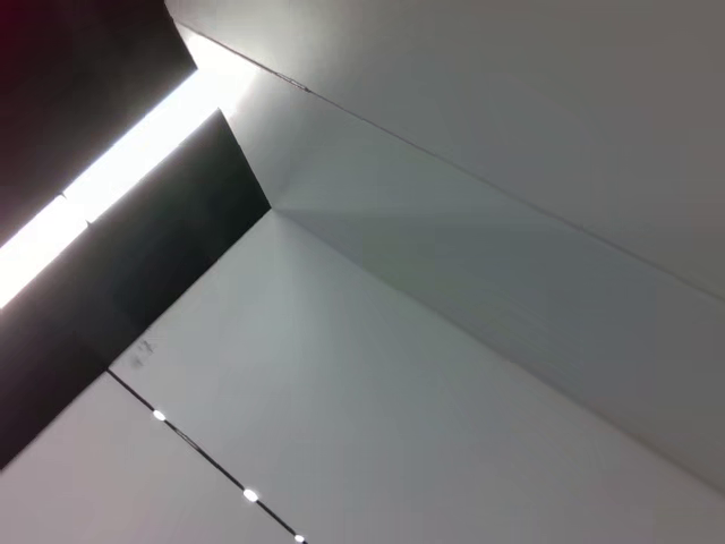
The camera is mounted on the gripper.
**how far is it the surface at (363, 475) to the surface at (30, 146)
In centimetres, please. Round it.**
220 cm.

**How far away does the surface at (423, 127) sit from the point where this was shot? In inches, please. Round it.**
26 in.

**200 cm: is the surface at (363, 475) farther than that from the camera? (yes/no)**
No.

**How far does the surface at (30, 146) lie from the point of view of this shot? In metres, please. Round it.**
2.56 m.

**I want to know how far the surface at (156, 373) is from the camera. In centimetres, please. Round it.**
101 cm.

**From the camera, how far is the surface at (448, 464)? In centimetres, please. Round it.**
89 cm.

